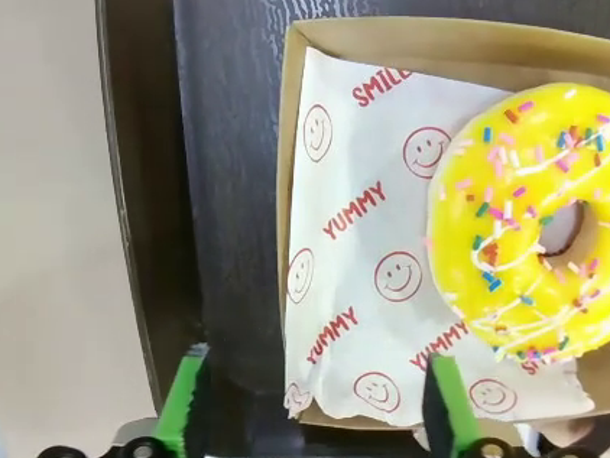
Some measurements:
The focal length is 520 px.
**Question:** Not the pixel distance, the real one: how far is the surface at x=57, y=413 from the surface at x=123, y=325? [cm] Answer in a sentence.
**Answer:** In the real scene, the surface at x=57, y=413 and the surface at x=123, y=325 are separated by 15 centimeters, point to point.

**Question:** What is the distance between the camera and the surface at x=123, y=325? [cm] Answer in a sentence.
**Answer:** From where the picture was taken, the surface at x=123, y=325 is about 45 centimeters away.

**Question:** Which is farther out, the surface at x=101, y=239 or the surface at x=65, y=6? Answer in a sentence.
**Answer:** Of the surface at x=101, y=239 and the surface at x=65, y=6, the more remote from the camera is the surface at x=101, y=239.

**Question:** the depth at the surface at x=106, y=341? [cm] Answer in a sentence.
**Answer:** The surface at x=106, y=341 lies at roughly 45 centimeters from the camera.

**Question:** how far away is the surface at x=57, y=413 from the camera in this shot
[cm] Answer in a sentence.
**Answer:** The surface at x=57, y=413 lies at roughly 48 centimeters from the camera.

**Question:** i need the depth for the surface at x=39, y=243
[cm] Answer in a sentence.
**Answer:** The z-distance from the camera to the surface at x=39, y=243 is 43 centimeters.

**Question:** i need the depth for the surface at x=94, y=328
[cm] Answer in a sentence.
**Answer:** The surface at x=94, y=328 is at a depth of 45 centimeters.

